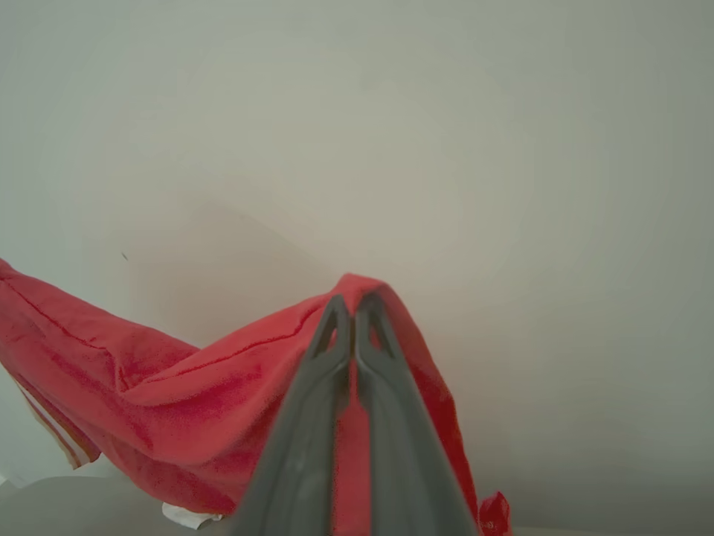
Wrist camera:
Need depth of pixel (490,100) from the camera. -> 233 mm
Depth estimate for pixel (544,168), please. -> 235 mm
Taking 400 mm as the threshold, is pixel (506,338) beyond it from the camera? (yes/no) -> no
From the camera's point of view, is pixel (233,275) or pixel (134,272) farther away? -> pixel (134,272)
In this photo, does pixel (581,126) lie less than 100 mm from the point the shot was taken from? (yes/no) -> no
